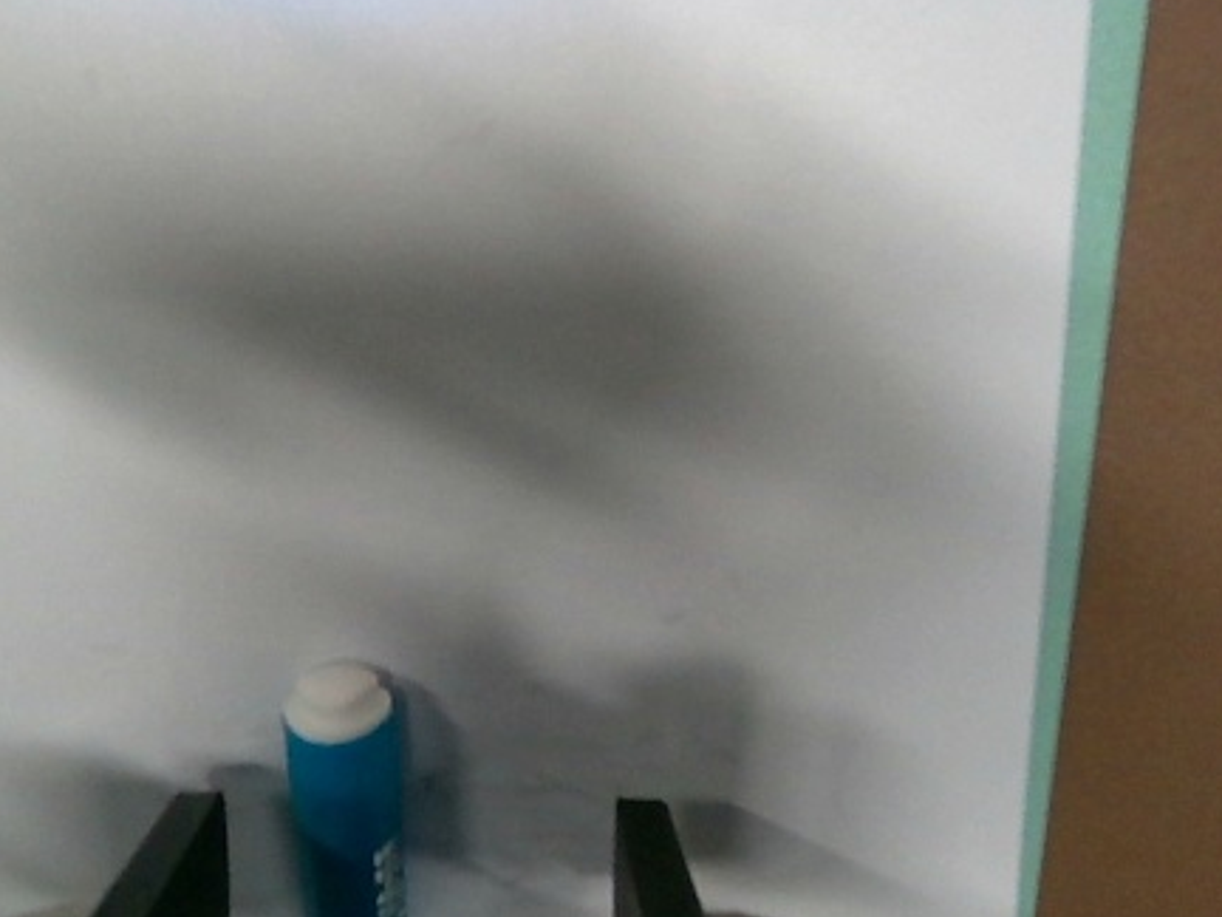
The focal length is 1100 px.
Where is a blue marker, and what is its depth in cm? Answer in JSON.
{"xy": [343, 892], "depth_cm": 15.7}
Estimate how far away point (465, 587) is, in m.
0.156
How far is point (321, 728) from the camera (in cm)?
15.2
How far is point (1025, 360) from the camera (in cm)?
14.5
